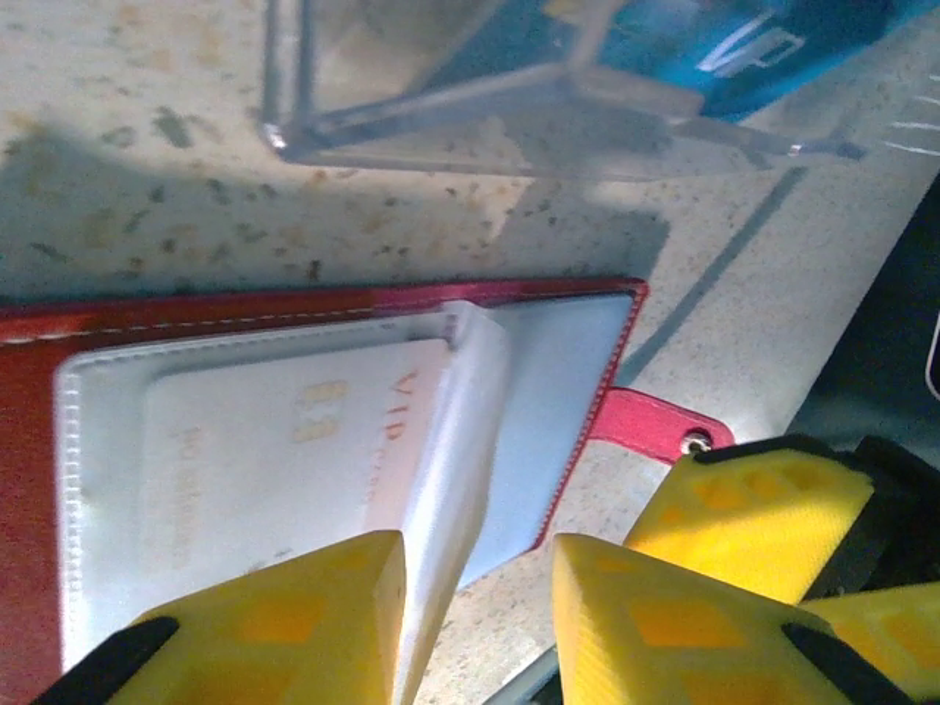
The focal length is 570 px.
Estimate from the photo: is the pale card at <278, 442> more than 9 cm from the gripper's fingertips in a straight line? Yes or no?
no
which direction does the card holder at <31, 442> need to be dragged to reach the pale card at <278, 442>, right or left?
right
